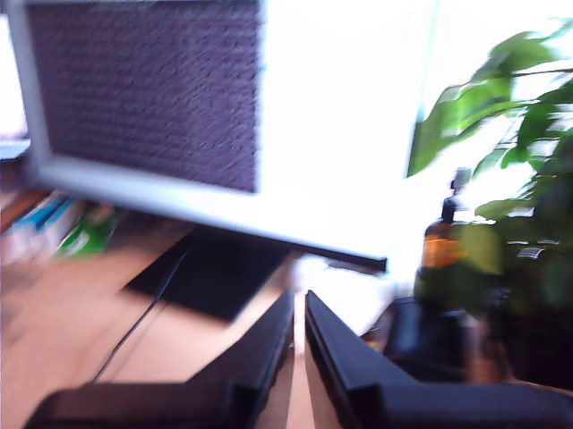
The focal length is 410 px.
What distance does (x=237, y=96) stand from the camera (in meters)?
0.432

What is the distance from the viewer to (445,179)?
492 millimetres

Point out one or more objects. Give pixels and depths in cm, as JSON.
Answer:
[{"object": "monitor", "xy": [144, 99], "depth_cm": 48.6}]

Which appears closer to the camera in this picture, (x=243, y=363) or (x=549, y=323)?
(x=243, y=363)

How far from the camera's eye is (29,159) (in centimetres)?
61.7

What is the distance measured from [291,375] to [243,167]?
360mm

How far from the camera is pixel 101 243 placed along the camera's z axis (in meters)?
0.664

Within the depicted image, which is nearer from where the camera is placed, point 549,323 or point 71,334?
point 549,323

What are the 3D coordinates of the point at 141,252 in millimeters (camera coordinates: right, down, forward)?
(-242, 61, 656)

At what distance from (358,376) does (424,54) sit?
0.330 meters

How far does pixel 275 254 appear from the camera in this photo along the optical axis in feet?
2.093

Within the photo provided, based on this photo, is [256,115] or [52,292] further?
[52,292]

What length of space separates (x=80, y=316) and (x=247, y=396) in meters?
0.544

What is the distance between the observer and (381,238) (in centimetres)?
41.8

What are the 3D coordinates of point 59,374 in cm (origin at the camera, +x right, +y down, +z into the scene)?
(-25.5, 17.7, 44.9)

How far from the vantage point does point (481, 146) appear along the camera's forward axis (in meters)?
0.457

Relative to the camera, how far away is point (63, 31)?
1.638 feet

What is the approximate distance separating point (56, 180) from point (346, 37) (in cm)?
47.6
